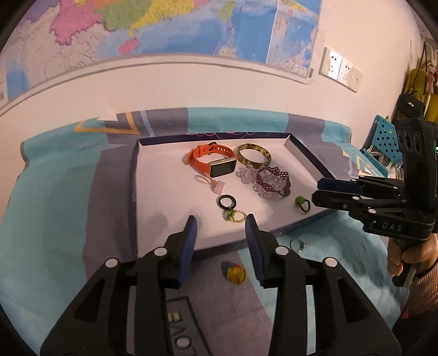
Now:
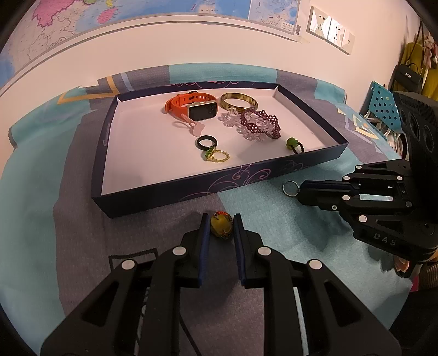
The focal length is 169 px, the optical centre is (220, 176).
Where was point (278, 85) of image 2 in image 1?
[289, 134]
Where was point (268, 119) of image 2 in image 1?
[281, 175]
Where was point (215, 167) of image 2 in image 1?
[235, 227]
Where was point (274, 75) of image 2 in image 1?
[285, 121]
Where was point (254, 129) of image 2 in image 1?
[268, 188]
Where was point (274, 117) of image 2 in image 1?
[286, 173]
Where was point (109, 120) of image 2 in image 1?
[134, 170]
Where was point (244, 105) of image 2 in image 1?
[259, 160]
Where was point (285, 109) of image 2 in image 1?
[295, 158]
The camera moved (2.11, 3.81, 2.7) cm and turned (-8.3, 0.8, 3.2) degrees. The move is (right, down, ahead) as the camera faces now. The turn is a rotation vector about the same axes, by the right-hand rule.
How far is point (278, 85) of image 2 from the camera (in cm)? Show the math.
Same point in image 1: (289, 134)
Lens distortion: too large to triangulate
Estimated depth ≈ 28.8 cm
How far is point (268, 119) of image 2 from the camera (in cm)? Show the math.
Same point in image 1: (281, 175)
Lens distortion: too large to triangulate
Estimated depth ≈ 22.4 cm
